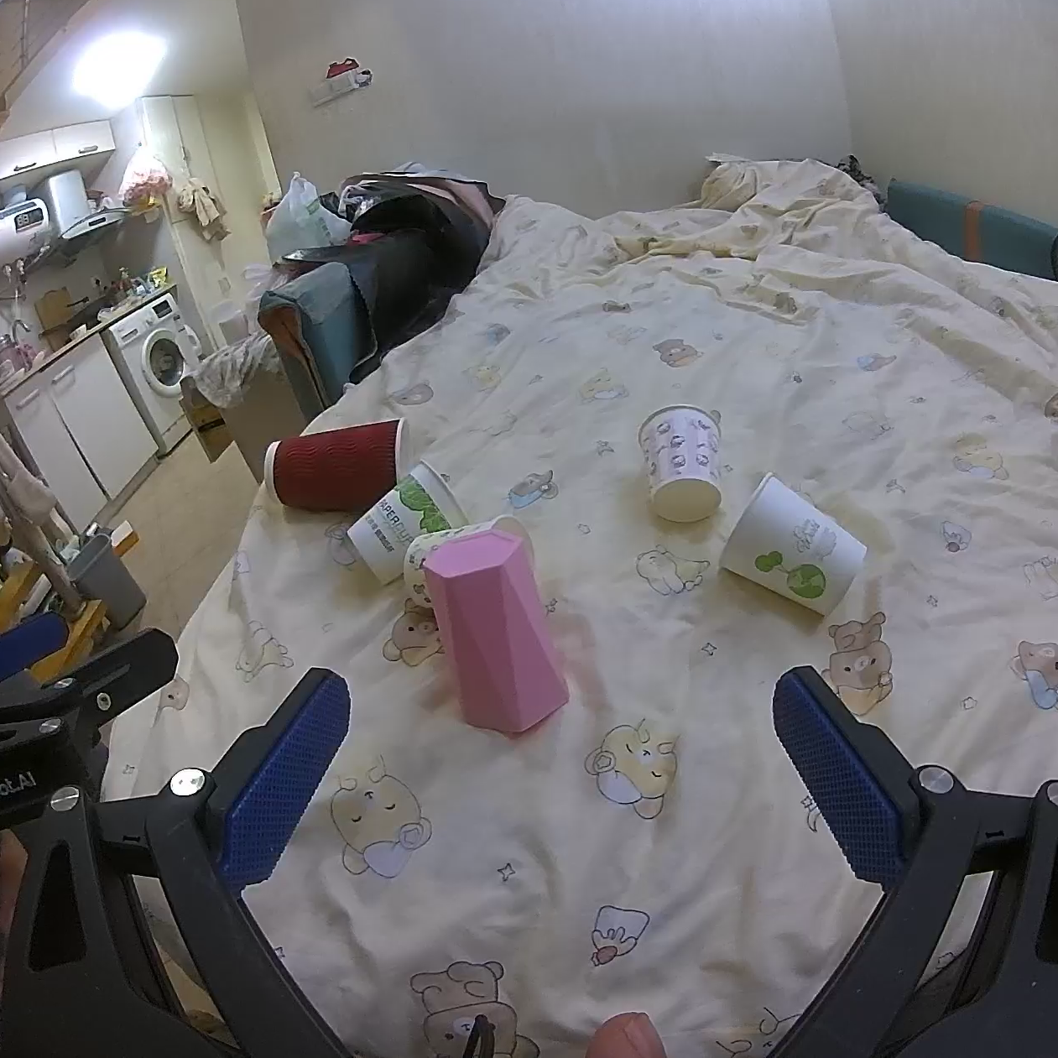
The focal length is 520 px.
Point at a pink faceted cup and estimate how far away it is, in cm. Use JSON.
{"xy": [498, 631], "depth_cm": 24.6}
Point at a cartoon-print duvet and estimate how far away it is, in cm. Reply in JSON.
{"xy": [750, 807], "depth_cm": 21.1}
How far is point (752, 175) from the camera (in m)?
1.127
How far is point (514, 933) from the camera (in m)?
0.179
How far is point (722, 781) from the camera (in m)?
0.227
